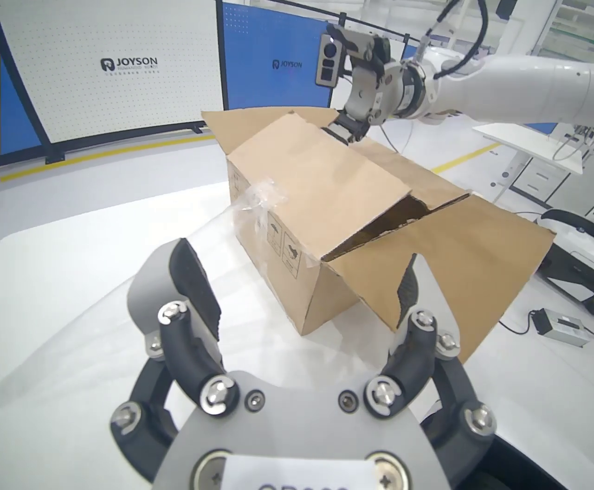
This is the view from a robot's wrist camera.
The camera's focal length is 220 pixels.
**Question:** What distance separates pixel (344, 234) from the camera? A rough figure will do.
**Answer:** It's roughly 21 cm from the lens.

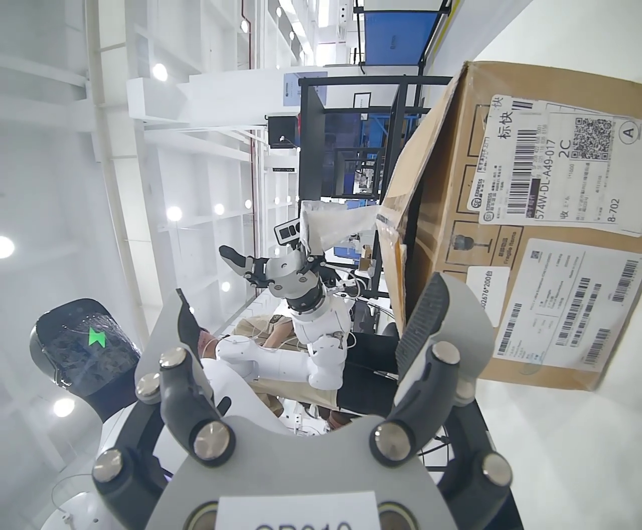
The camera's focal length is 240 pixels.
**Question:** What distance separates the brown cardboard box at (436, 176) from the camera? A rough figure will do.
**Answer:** It's roughly 20 cm from the lens.

